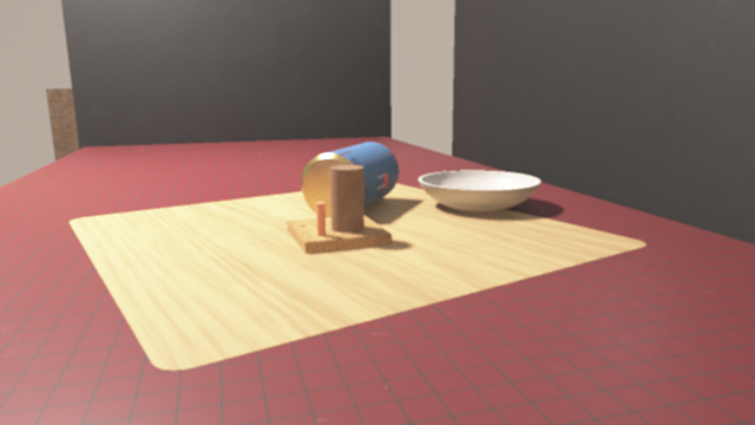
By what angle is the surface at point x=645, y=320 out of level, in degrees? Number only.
0

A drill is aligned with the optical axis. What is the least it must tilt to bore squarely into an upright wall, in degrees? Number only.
13

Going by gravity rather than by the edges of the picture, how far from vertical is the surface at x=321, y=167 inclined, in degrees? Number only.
1

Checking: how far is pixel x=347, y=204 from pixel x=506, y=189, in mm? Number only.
174

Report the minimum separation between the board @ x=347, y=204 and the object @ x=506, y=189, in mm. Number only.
83

